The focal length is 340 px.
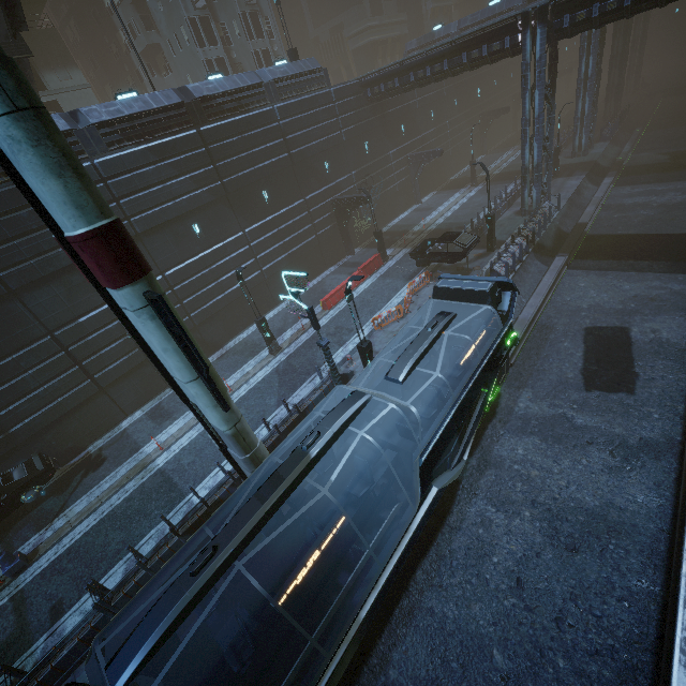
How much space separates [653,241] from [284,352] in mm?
23283

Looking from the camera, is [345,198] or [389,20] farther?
[389,20]

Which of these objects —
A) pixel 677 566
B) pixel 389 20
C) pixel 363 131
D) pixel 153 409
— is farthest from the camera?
pixel 389 20

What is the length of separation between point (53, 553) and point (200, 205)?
18.1m

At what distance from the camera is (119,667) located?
505 centimetres

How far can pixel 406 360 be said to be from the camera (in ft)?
31.2

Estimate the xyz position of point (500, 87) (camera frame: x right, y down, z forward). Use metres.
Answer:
(21.70, -35.33, 47.41)

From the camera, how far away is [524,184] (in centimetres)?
2503

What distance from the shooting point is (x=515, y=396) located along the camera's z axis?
14.6m

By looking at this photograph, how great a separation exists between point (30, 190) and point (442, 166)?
42025mm

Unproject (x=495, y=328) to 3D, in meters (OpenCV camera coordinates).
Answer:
(5.09, -0.48, 11.44)

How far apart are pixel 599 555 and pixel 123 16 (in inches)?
2143

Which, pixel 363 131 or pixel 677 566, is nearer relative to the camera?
pixel 677 566

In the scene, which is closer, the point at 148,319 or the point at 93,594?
the point at 148,319

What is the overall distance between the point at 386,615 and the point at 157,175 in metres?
21.9

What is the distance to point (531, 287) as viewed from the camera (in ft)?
66.4

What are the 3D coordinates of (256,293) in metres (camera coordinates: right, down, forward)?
(-6.19, -3.58, 24.62)

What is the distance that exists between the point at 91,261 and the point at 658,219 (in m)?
31.0

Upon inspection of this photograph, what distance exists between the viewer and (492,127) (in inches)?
1870

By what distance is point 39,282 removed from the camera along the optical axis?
1586cm

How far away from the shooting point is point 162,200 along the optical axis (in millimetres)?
18828

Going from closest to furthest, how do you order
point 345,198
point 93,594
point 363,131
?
point 93,594 → point 345,198 → point 363,131

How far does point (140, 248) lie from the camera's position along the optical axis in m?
18.7
